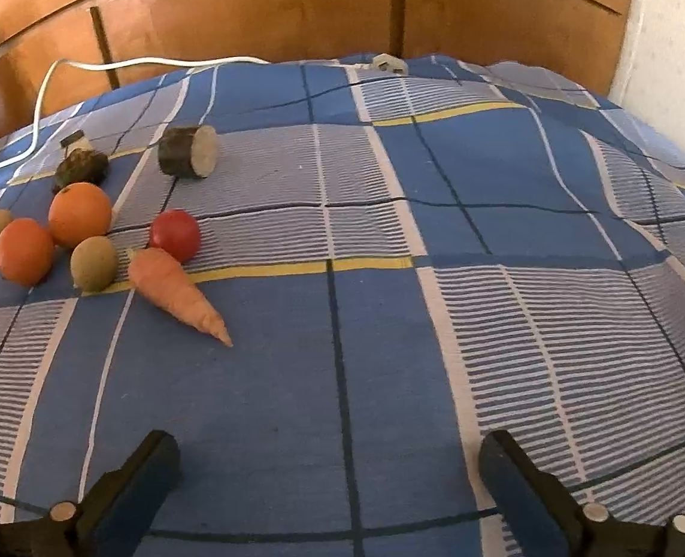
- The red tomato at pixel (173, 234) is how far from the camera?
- 0.154m
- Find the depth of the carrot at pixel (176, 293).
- 0.134m
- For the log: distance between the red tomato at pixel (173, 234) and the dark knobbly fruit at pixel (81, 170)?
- 0.137m
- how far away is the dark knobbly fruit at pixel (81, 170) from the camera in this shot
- 0.208m
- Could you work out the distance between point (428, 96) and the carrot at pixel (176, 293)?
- 0.243m
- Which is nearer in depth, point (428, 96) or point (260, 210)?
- Point (260, 210)
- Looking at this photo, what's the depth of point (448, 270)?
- 0.161m
